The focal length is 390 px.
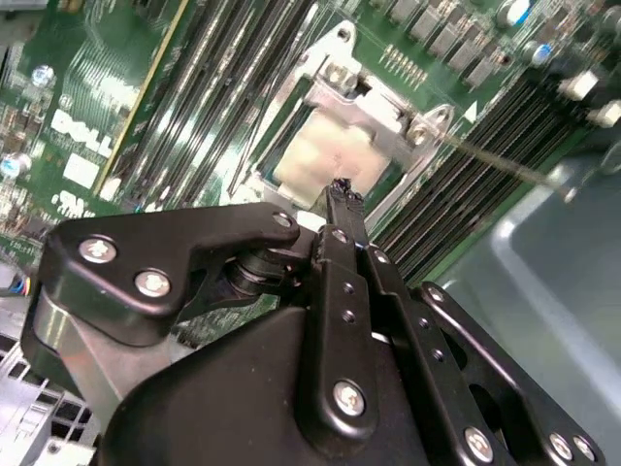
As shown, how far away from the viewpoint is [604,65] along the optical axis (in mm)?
162

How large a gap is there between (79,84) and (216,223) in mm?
113

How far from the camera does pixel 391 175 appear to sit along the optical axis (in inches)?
7.14

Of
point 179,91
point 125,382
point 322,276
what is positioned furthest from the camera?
point 179,91

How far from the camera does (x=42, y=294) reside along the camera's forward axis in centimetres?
7.0

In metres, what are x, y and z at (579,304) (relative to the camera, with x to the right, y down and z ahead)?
(0.106, 0.029, 0.148)

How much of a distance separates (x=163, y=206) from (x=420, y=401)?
145 millimetres

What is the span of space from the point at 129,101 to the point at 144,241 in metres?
0.112

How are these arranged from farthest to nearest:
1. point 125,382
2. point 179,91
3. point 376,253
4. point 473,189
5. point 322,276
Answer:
point 473,189
point 179,91
point 376,253
point 322,276
point 125,382

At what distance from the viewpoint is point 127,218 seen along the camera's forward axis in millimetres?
81

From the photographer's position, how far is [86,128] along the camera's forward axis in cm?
16.9

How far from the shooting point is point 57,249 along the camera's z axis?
0.215 feet

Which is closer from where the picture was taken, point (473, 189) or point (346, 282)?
point (346, 282)

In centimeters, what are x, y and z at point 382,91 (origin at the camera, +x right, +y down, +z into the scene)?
(3.1, -5.8, 16.0)

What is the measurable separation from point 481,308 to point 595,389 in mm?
60

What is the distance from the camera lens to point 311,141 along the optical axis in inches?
6.56

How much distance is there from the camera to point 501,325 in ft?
0.557

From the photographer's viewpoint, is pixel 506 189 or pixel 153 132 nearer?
pixel 153 132

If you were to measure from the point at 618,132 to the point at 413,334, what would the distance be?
6.01 inches

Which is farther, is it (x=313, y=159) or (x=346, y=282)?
(x=313, y=159)

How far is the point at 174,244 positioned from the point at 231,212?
0.99 inches

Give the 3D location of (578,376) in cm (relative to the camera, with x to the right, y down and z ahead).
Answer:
(9.4, 5.1, 13.3)

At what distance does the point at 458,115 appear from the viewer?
6.71 inches
